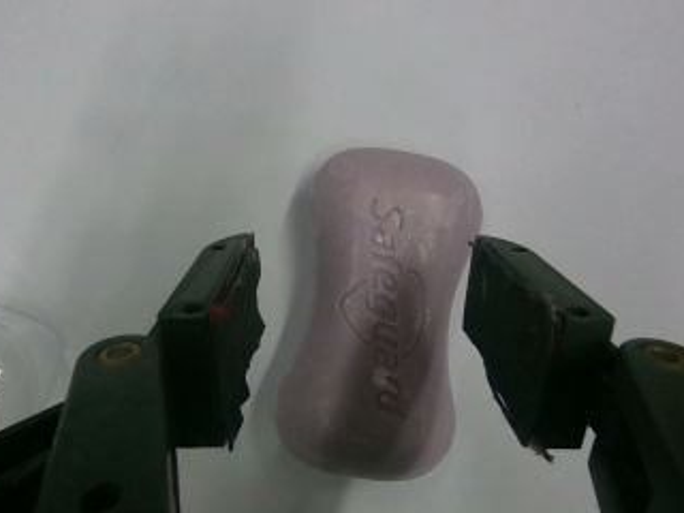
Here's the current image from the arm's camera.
> Which of these is closer to the viewer: point (462, 112) or the soap @ (381, 321)?
It's the soap @ (381, 321).
> Depth-wise, which is further back, point (336, 325) or point (522, 144)?
Point (522, 144) is the farther one.
> Depth reading at point (432, 107)? Answer in centimeters.
16.2 cm from the camera.
> What is the depth value of point (503, 28)? Answer in centimeters.
Maybe 16.6 cm.
